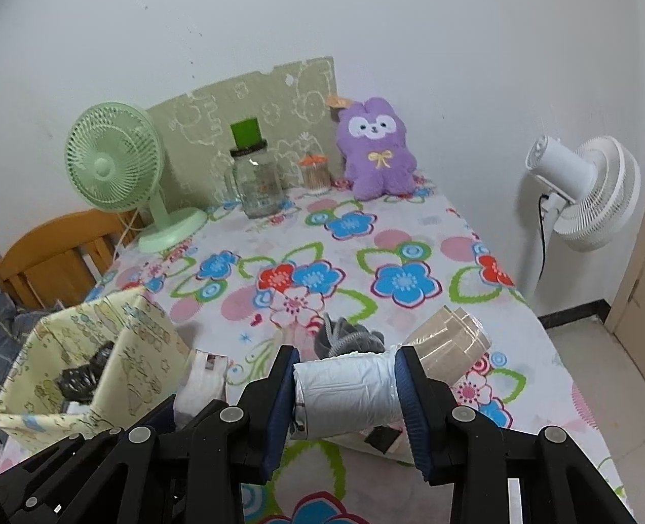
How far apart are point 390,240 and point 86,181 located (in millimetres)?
559

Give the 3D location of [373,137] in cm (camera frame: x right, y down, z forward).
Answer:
(9.1, -23.3, 54.5)

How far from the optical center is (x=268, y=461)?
0.225 feet

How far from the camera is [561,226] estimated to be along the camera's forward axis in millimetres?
557

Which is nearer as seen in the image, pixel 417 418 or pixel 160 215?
pixel 417 418

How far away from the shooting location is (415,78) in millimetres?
573

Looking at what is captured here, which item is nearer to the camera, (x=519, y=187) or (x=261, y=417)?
(x=261, y=417)

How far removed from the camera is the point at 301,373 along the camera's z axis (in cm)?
10.8

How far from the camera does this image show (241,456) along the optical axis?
6.6 cm

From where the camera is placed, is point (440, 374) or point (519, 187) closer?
point (440, 374)

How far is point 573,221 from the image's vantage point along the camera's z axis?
0.52 metres

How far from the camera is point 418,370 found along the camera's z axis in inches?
3.80

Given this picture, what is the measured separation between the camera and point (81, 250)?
769 mm

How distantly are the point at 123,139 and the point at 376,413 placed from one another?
1.815 ft

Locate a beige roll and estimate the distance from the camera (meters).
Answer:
[450, 342], 0.118 meters

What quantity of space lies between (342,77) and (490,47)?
14.04 inches

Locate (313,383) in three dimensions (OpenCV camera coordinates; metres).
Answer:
(-0.004, 0.043, 0.105)

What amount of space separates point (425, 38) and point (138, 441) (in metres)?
0.75
